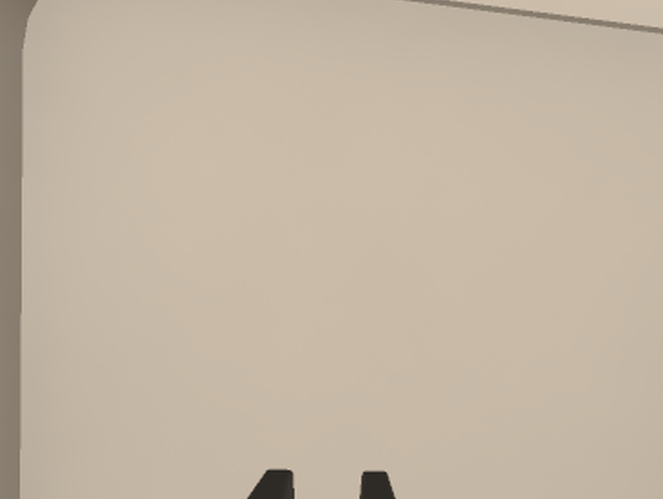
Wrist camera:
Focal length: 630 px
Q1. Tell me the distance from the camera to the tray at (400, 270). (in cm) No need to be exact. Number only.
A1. 14

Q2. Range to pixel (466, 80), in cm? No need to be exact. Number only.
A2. 13

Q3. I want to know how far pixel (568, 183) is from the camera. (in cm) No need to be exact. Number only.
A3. 13

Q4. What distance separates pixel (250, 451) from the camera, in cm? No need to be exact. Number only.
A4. 16

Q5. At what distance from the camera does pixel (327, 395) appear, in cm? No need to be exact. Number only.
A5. 16

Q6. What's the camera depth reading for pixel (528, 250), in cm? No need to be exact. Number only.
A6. 14

